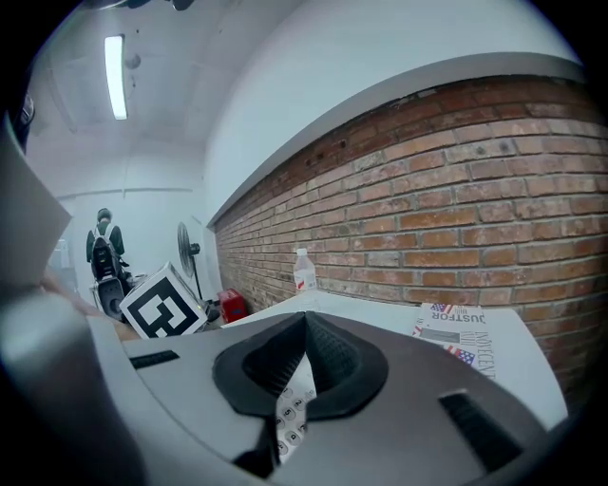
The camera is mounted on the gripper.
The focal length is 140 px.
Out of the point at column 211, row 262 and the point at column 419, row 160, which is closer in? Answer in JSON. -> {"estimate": "point at column 419, row 160"}
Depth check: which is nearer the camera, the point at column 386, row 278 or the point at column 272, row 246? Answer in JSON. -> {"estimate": "point at column 386, row 278"}
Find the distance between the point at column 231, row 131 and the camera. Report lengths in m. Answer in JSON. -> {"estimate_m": 1.060}
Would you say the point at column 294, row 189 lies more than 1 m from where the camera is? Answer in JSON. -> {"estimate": false}
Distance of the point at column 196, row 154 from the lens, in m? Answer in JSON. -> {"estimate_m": 2.137}
